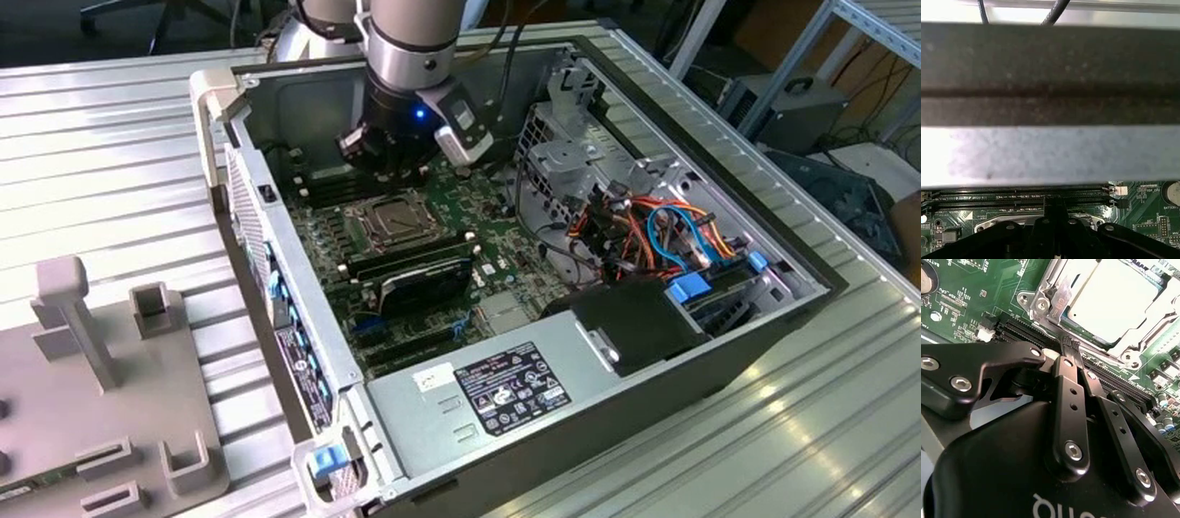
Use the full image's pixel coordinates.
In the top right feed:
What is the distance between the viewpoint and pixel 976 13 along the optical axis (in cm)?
20.6

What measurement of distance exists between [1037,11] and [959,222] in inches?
8.15

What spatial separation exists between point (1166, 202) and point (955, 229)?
17.4 cm

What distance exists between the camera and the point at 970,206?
0.538ft

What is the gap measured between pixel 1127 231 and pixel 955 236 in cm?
12.6

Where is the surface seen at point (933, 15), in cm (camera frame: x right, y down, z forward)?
(-11.2, -10.9, 20.0)

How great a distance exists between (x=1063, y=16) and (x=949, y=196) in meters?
0.198

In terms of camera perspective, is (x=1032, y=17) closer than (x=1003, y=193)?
No

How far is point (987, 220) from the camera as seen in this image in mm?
162

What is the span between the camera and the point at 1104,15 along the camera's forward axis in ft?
0.736

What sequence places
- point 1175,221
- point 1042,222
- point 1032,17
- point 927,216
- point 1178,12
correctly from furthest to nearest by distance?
point 1178,12, point 1032,17, point 1175,221, point 927,216, point 1042,222

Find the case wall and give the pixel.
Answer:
(1044, 98)

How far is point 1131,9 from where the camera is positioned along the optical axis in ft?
0.750

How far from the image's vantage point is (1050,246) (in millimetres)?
77

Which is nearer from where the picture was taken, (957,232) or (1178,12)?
(957,232)

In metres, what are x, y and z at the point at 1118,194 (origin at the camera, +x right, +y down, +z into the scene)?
(0.051, 0.050, 0.163)

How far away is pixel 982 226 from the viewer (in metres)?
0.162

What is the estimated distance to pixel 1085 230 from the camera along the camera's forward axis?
0.300 ft
